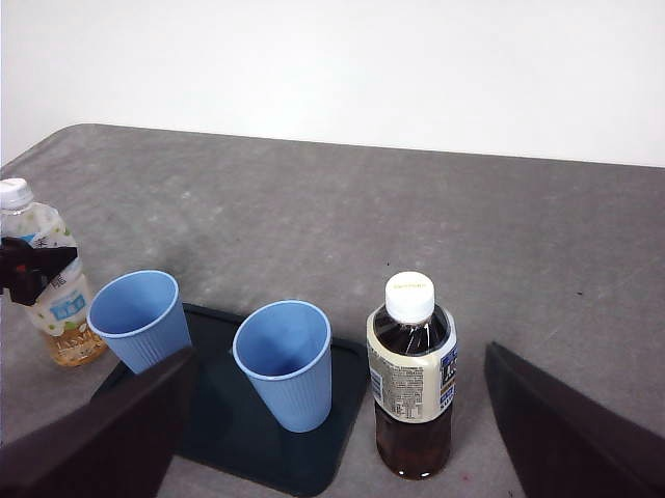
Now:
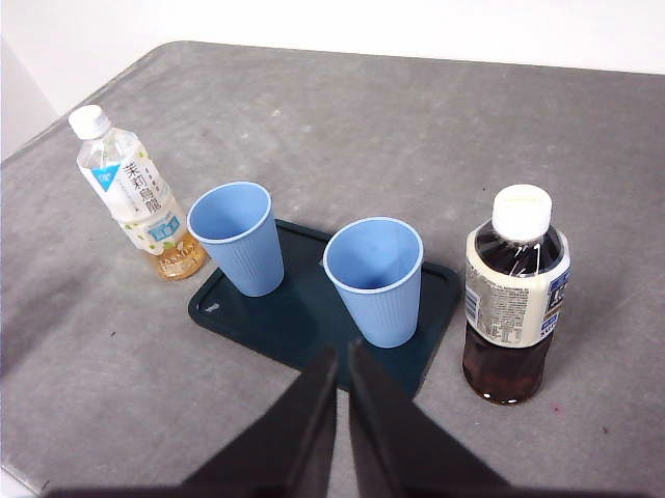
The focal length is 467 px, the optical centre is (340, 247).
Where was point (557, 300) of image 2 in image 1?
[450, 374]
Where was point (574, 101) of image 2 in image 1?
[460, 182]
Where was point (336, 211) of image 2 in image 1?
[248, 291]
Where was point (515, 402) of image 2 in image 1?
[428, 475]
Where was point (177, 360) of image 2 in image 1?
hidden
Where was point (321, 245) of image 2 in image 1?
[233, 328]
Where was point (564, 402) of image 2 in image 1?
[472, 469]
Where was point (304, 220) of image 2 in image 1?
[216, 302]
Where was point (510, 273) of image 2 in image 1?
[405, 353]
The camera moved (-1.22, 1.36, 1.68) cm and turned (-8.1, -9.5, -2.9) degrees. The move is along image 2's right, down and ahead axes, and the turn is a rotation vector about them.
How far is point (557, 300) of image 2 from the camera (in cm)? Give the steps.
Same point in image 1: (450, 374)
Lens distortion: small
Corrected for the turn = (450, 374) rotated by (8.1, 9.5, 2.9) degrees = (526, 317)
Shift in x = 526 - 557 = -31 px
Pixels from centre = 526 - 340 = 186 px
Depth = (focal length * move right - pixels from centre * move ahead) / shift = (467 * (-1.22) - 186 * 1.68) / (-31) = (-569.74 - 312.48) / (-31) = -882.22 / (-31) = 28.5 cm
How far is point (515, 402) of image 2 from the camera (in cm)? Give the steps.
Same point in image 1: (428, 475)
Lens distortion: small
Corrected for the turn = (428, 475) rotated by (8.1, 9.5, 2.9) degrees = (494, 412)
Shift in x = 494 - 515 = -21 px
Pixels from centre = 494 - 340 = 154 px
Depth = (focal length * move right - pixels from centre * move ahead) / shift = (467 * (-1.22) - 154 * 1.68) / (-21) = (-569.74 - 258.72) / (-21) = -828.46 / (-21) = 39.5 cm
